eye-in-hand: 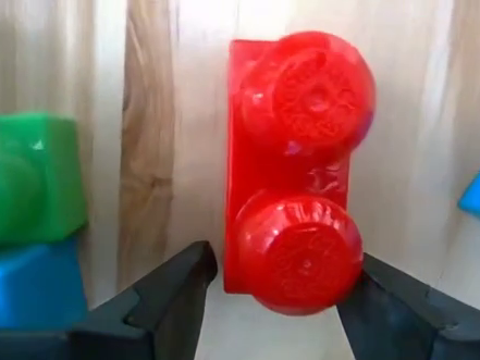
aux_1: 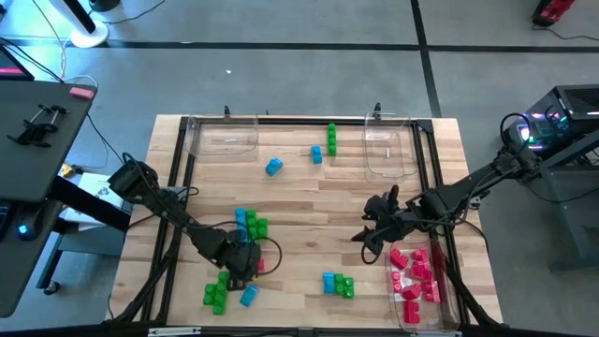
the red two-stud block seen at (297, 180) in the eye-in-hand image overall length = 58 mm
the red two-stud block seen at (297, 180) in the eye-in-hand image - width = 28 mm
